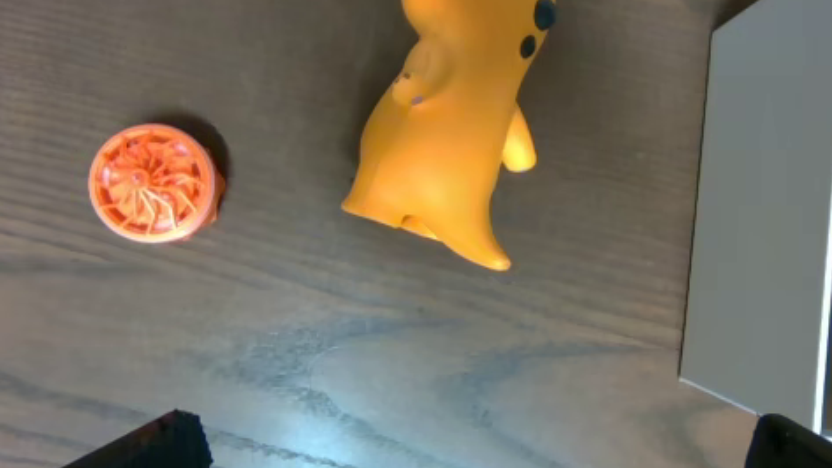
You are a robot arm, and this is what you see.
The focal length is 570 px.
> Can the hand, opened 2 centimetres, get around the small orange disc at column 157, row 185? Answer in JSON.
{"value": false}
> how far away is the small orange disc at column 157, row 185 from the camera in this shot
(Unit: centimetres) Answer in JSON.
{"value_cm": 24.6}
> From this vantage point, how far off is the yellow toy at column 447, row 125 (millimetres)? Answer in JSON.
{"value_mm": 220}
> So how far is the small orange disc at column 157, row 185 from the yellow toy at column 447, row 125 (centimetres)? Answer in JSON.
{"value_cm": 13.1}
